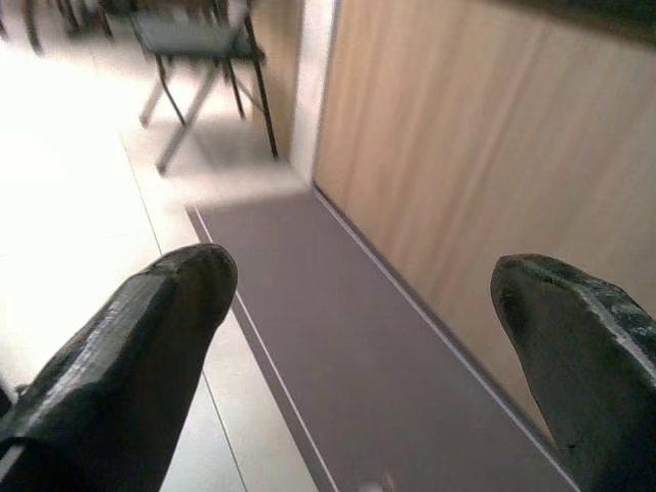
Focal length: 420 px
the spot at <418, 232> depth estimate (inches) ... 42.9
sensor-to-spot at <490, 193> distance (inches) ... 34.2
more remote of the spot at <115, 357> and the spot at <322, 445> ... spot at <322, 445>
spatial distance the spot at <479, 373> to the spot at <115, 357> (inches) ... 40.5
